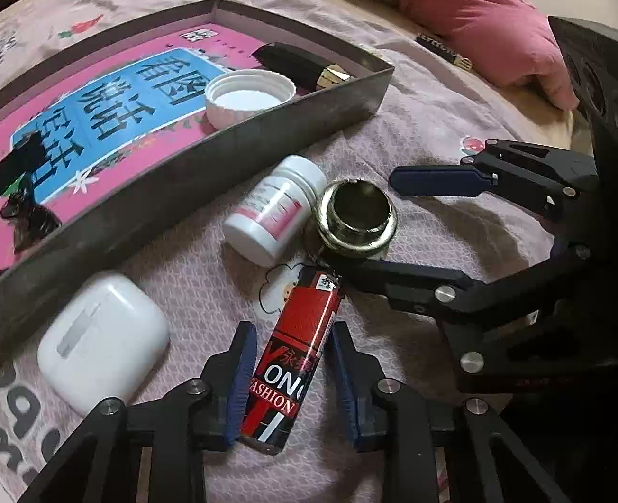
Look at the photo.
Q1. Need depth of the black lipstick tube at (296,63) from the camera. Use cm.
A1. 16.5

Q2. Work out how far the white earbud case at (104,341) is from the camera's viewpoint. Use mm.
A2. 85

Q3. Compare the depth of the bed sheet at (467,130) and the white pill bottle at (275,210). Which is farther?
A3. bed sheet

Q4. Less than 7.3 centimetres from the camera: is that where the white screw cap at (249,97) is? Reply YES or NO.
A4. NO

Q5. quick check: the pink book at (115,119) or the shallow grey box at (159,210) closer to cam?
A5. shallow grey box

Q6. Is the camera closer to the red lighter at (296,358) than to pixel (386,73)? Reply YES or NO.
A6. YES

